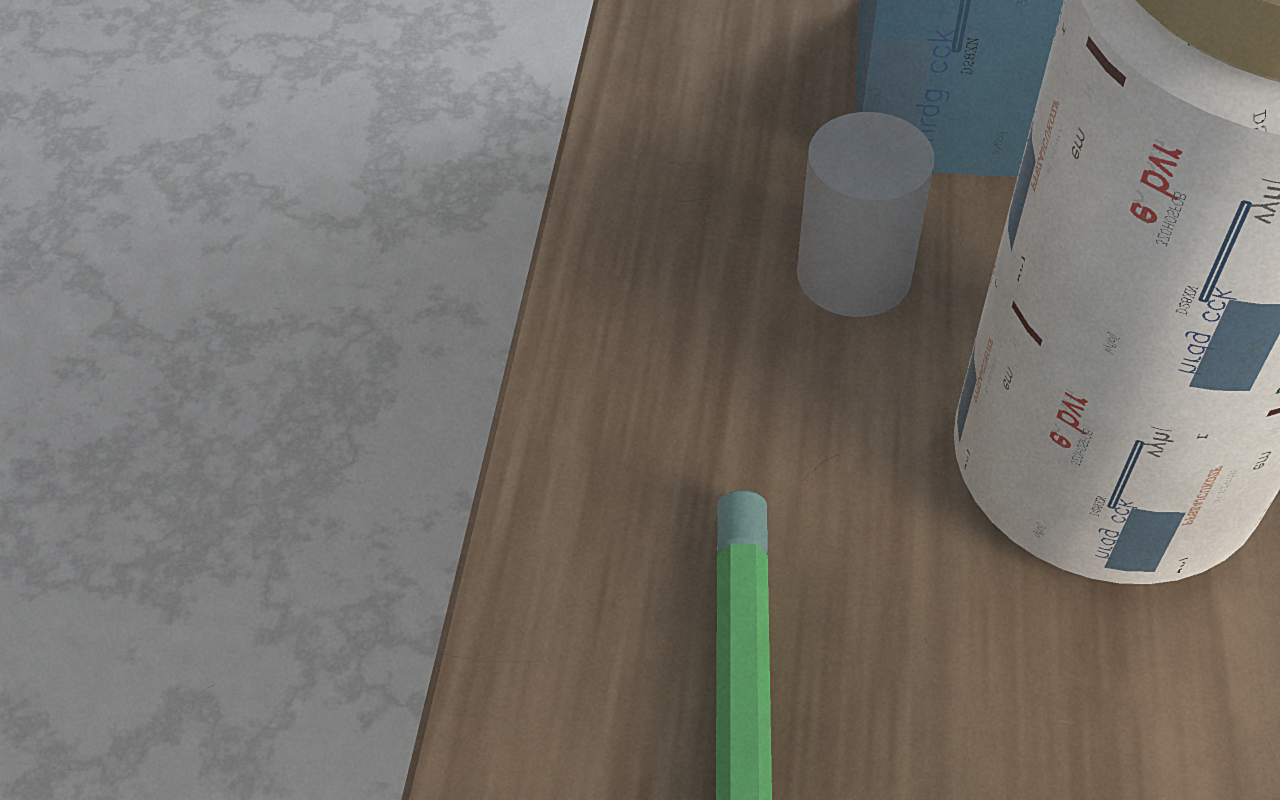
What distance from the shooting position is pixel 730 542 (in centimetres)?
30.5

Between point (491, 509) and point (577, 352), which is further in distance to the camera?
point (577, 352)

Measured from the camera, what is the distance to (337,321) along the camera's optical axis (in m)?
1.531

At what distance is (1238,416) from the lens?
253mm

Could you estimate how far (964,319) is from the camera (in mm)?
351

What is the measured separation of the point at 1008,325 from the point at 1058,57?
0.187 ft

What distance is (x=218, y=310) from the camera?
5.064 feet

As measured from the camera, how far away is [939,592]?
0.307 metres

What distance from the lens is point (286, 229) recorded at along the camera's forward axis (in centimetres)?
161.1

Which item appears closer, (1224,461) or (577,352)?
(1224,461)

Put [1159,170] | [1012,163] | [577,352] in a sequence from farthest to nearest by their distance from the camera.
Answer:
1. [1012,163]
2. [577,352]
3. [1159,170]

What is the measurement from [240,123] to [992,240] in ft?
4.875

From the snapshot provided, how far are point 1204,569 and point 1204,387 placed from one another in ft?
0.225

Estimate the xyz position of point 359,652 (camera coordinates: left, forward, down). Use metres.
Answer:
(0.250, 1.302, 0.225)

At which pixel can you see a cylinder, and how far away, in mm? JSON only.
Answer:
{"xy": [863, 212], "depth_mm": 323}

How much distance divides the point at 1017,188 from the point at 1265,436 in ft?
0.205

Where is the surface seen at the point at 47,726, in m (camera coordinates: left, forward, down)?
(0.514, 1.267, 0.283)

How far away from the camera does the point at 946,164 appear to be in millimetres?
376
